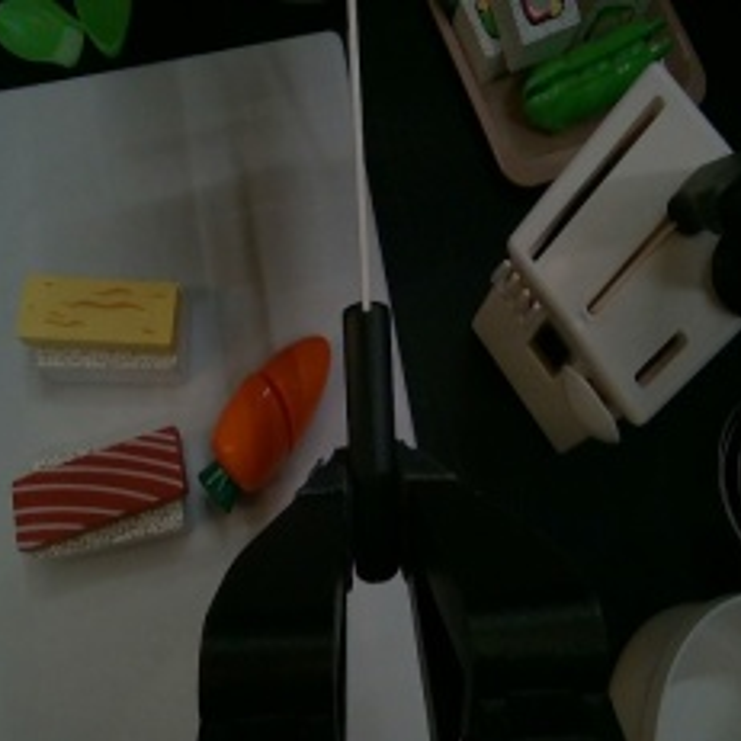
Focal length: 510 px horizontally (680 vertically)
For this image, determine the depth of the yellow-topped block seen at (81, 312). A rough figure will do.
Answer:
0.26 meters
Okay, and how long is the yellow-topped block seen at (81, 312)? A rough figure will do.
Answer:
0.08 meters
